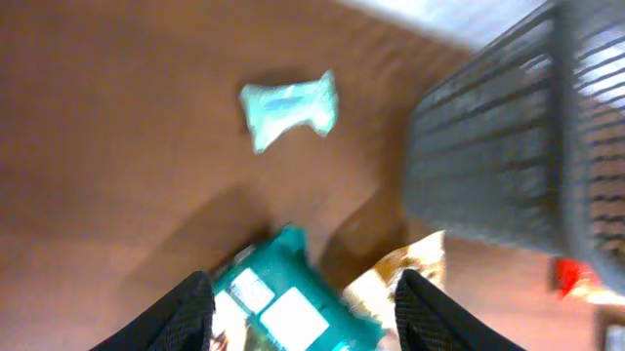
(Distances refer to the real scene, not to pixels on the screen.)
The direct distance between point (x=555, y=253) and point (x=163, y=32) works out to 48.3 cm.
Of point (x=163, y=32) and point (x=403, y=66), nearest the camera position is point (x=163, y=32).
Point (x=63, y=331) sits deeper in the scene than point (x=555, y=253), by 10.0 cm.
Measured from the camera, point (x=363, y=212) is 47.5 cm away.
